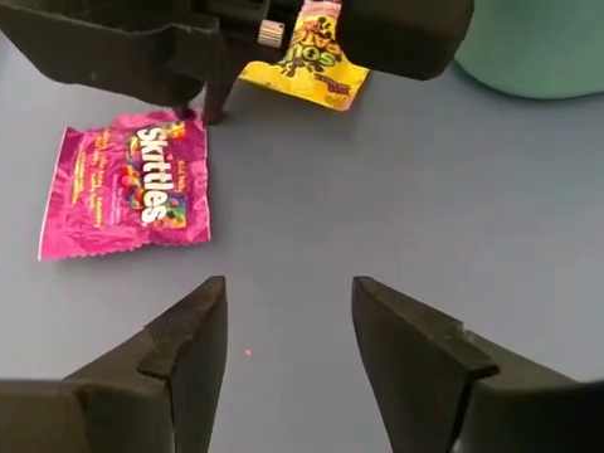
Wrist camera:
From the camera's view, is the claim 'the magenta packet at (128,193) is not right of the yellow candy packet at (316,74)' mistaken? no
Which is horizontally closer to the image's right edge, the yellow candy packet at (316,74) or the magenta packet at (128,193)? the yellow candy packet
